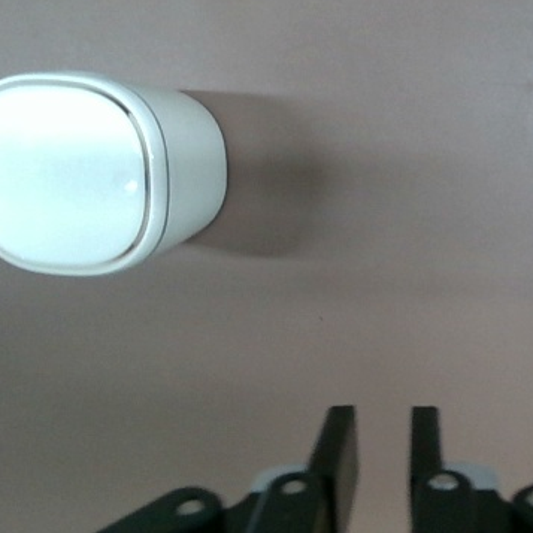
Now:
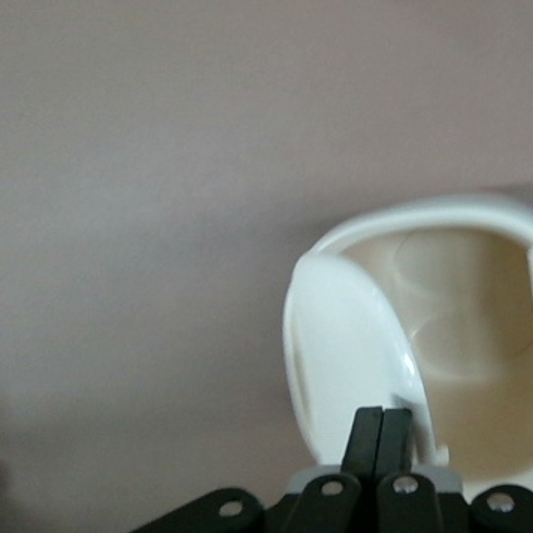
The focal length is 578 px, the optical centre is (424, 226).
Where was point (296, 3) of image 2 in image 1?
out of view
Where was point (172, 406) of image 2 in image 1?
out of view
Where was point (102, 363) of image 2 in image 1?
out of view
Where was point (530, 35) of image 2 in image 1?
out of view
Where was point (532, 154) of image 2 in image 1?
[217, 67]
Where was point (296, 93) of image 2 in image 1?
out of view
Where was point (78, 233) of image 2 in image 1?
out of view
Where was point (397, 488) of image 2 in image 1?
on the gripper
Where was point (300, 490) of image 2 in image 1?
on the gripper
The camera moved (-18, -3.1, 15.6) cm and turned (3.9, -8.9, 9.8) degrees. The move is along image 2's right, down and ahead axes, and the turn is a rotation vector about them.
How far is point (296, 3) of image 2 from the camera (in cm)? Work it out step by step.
Same point in image 1: out of view, so can't triangulate
Depth by eye ≈ 36.7 cm
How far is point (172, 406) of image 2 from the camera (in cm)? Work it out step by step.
Same point in image 1: out of view, so can't triangulate
Depth by eye ≈ 42.5 cm
